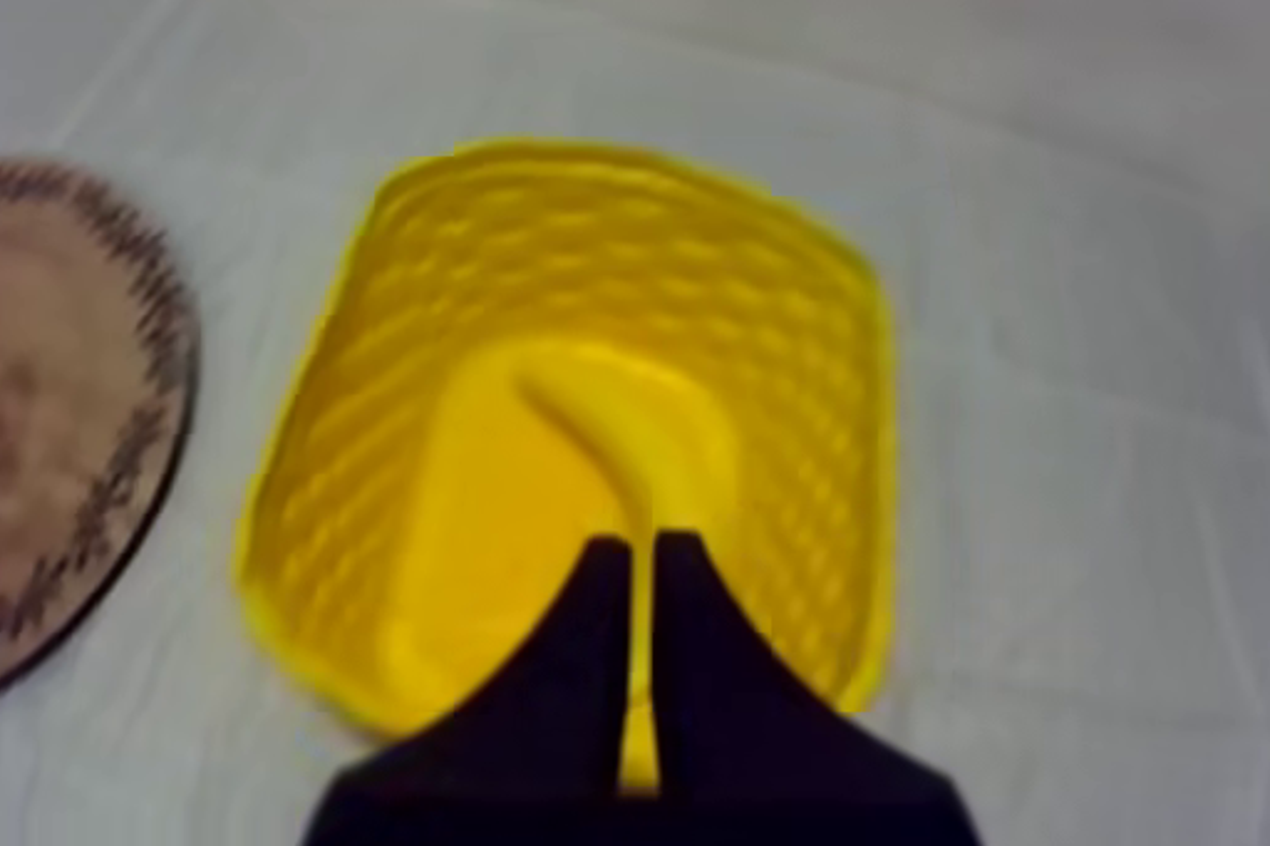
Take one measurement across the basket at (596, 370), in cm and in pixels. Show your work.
True size ≈ 17.7 cm
Edge pixels: (294, 396), (891, 521)
Size in the image = √((891 - 294)² + (521 - 396)²) = 610 px
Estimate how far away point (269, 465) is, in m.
0.24
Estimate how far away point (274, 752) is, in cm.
29.3
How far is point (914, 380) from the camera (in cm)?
43.5
